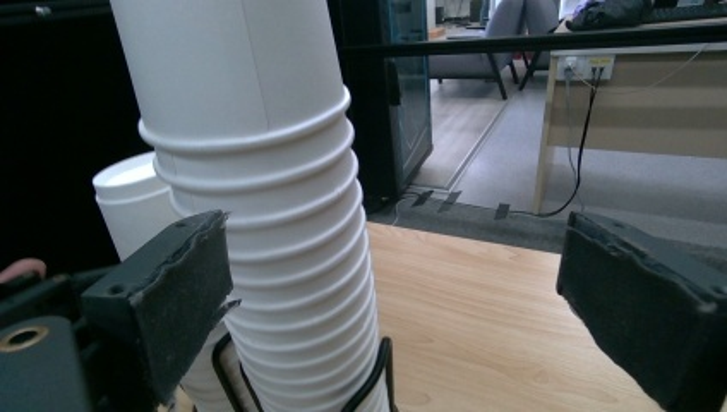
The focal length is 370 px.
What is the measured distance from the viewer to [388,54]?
47.67 inches

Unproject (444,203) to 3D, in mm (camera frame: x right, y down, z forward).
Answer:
(413, -11, 1864)

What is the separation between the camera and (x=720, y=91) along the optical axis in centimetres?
117.5

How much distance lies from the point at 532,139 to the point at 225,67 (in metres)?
2.56

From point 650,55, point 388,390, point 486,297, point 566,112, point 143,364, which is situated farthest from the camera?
point 566,112

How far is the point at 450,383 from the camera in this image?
347mm

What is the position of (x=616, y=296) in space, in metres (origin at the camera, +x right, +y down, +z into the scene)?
(0.049, 0.018, 0.072)

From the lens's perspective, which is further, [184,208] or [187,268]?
[184,208]

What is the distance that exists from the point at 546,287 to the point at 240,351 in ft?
1.20

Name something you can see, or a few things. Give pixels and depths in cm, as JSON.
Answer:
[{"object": "desk", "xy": [633, 103], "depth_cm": 129.4}]

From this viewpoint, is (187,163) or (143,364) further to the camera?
(187,163)

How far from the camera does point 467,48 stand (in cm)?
109.1

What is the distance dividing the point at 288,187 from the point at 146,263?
0.253ft

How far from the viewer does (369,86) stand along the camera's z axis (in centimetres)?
150.8

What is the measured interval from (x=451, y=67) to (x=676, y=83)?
2112 millimetres

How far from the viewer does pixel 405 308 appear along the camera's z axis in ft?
1.43

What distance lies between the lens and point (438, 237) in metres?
0.54

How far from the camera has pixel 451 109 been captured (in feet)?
10.26
